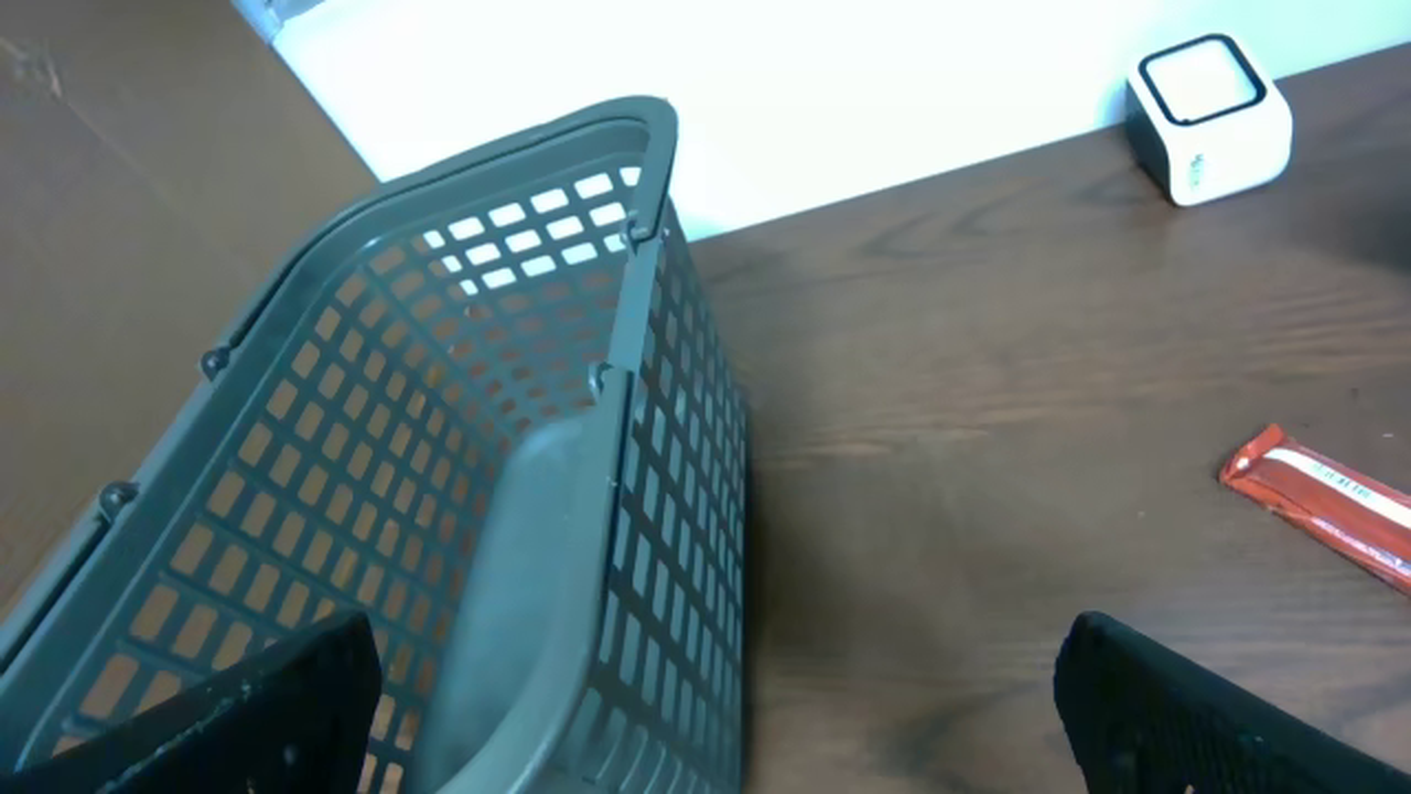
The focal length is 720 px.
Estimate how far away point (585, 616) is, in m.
0.21
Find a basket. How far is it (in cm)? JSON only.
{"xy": [488, 312], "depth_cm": 58.6}
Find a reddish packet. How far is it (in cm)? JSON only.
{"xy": [1330, 499], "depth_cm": 38.8}
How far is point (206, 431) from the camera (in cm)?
39.5
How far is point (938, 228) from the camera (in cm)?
68.9
